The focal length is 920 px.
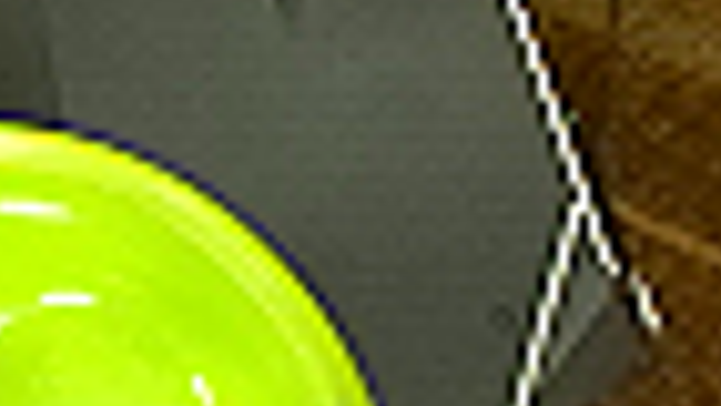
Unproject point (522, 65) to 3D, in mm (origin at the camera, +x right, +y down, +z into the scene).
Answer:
(68, -59, 405)

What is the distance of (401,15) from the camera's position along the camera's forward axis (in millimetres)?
417

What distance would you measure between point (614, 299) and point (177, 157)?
0.203 m

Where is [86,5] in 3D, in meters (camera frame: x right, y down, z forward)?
(-0.140, -0.102, 0.451)

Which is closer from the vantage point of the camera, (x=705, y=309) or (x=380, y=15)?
(x=380, y=15)

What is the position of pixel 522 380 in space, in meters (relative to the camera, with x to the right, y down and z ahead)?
(0.064, 0.071, 0.390)

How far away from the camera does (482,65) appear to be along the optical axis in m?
0.408

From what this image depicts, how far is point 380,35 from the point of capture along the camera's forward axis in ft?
1.371

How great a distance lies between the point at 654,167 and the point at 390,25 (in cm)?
31.7

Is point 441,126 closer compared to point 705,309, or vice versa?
point 441,126

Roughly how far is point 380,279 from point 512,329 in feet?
0.190

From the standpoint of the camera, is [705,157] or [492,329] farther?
[705,157]

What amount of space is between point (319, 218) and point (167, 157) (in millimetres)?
82

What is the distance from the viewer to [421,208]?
40.8 cm

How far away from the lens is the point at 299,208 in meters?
0.420

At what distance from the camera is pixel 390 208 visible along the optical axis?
41.1cm

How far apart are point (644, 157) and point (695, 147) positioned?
0.107ft

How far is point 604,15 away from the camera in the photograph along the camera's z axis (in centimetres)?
67.3

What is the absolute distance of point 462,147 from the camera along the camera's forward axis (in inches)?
16.00

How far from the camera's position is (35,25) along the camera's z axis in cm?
49.4

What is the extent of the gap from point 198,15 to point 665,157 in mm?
371
